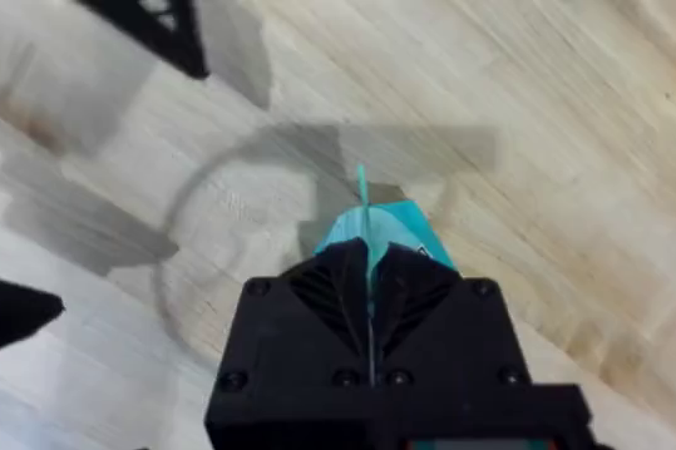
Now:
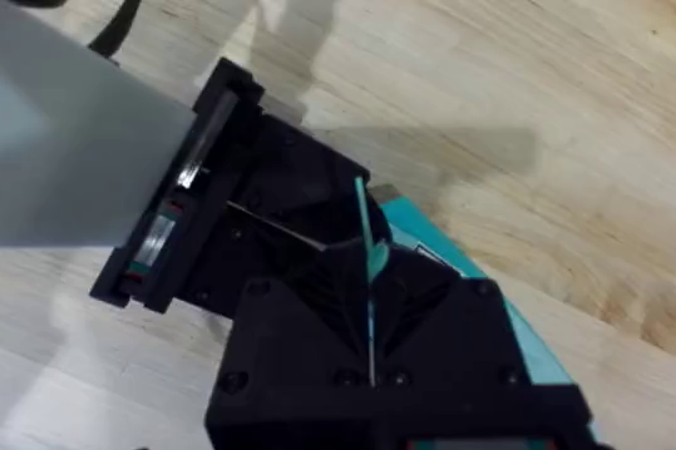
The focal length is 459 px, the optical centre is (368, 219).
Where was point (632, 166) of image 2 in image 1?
[623, 215]
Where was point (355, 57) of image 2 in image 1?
[389, 54]
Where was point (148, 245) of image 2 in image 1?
moved
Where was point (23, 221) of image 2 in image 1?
moved
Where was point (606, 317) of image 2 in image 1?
[571, 352]
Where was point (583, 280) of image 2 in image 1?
[558, 313]
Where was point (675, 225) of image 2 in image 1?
[649, 277]
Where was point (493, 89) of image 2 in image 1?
[512, 115]
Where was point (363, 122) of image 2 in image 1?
[383, 119]
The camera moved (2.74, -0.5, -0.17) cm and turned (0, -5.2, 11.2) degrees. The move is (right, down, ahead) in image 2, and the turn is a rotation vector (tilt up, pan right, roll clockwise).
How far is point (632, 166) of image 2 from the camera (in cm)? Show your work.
Match in image 1: (623, 215)
Lens distortion: small
Corrected for the turn = (623, 215) rotated by (0, 5.2, -11.2) degrees = (674, 158)
Disparity in x = 674 - 632 = 42 px
Pixels from centre = 674 - 368 = 306 px
Depth = (focal length * move right - pixels from centre * move ahead) / disparity = (459 * 2.74 - 306 * (-0.17)) / 42 = (1257.66 - (-52.02)) / 42 = 1309.68 / 42 = 31.2 cm
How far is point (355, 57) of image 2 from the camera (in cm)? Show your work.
Match in image 1: (389, 54)
Lens distortion: small
Corrected for the turn = (389, 54) rotated by (0, 5.2, -11.2) degrees = (398, 48)
Disparity in x = 398 - 355 = 43 px
Pixels from centre = 398 - 368 = 30 px
Depth = (focal length * move right - pixels from centre * move ahead) / disparity = (459 * 2.74 - 30 * (-0.17)) / 43 = (1257.66 - (-5.1)) / 43 = 1262.76 / 43 = 29.4 cm
